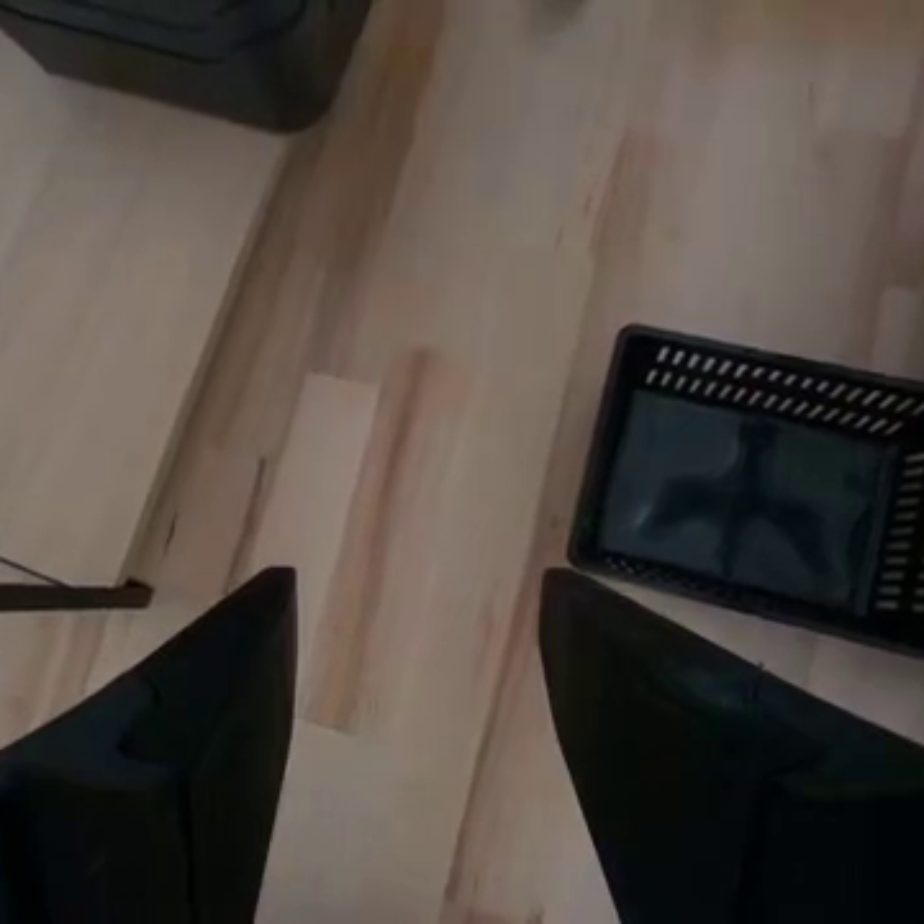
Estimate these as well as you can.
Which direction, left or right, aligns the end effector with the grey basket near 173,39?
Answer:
Left, that's it.
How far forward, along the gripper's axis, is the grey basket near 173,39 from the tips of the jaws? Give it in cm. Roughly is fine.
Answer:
Still 30 cm.
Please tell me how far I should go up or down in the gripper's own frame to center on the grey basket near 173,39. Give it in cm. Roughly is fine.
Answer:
You'd move 11 cm up.
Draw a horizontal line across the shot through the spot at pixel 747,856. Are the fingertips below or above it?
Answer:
The fingertips appear above the spot at pixel 747,856 in the shot.
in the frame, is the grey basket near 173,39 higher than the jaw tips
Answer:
Yes.
